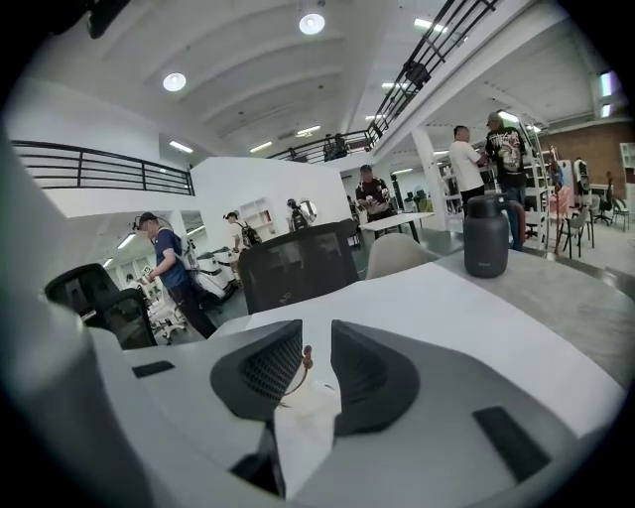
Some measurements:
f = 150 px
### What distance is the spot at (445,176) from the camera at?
213 cm

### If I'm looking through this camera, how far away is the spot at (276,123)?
545 cm

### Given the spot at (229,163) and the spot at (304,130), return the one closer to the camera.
the spot at (229,163)

